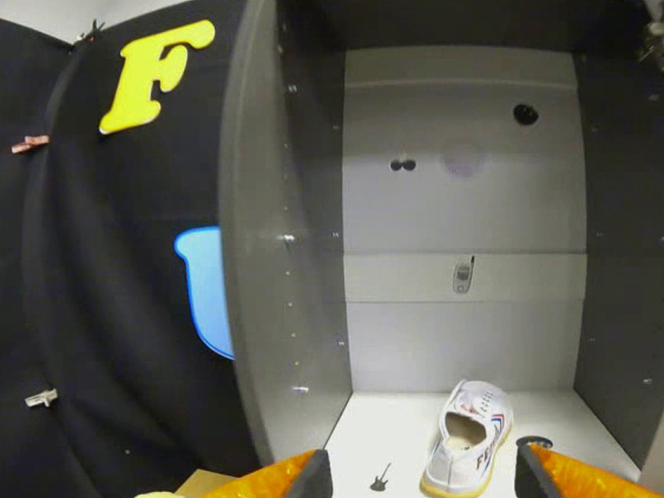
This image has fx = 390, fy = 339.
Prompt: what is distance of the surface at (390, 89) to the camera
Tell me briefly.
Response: 0.522 metres or so.

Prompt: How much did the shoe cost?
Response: I can't tell the shoe's price from this photo.

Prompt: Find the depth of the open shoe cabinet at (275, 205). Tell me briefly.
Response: Roughly 0.335 metres.

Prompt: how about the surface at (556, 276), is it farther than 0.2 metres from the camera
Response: yes

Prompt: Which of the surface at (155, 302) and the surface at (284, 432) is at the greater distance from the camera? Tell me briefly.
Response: I'd go with the surface at (155, 302).

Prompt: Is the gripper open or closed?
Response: Open

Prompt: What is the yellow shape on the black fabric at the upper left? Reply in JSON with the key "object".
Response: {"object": "letter F"}

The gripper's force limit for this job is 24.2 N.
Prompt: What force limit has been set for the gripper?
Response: The gripper's force limit is set to 24.2 N.

